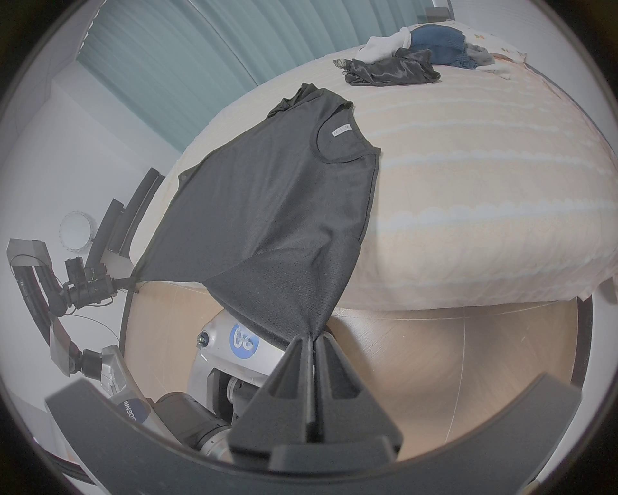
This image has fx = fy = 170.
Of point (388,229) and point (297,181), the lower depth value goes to point (388,229).
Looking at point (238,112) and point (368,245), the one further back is point (238,112).
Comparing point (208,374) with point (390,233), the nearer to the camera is point (390,233).
